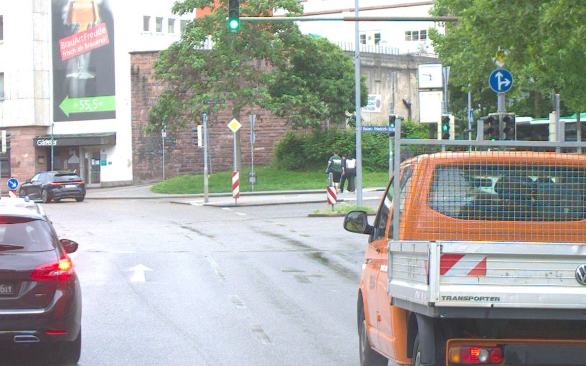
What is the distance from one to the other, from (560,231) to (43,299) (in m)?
4.33

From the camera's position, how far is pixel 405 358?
45.8 ft

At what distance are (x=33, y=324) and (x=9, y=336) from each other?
220 millimetres

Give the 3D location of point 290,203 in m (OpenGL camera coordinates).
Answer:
(-0.10, -0.77, -66.46)

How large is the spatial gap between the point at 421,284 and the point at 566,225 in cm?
119

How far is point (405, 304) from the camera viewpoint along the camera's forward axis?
13.5 m

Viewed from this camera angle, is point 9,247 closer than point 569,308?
No

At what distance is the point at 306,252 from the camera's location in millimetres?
39639

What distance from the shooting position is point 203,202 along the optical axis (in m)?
70.8

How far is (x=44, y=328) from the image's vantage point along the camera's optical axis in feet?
47.0

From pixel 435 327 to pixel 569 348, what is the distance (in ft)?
3.49

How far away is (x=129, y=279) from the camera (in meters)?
30.4

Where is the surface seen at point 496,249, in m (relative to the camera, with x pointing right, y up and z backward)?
(1.49, -0.49, -12.93)

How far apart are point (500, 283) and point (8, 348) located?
514 cm

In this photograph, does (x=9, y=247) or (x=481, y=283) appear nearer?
(x=481, y=283)

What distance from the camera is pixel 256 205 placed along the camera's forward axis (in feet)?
220

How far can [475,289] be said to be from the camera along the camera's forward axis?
10.7 meters

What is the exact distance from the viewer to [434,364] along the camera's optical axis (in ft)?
42.4

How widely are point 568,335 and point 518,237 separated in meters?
0.81

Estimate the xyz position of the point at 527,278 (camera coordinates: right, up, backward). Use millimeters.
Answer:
(1424, -578, -10722)
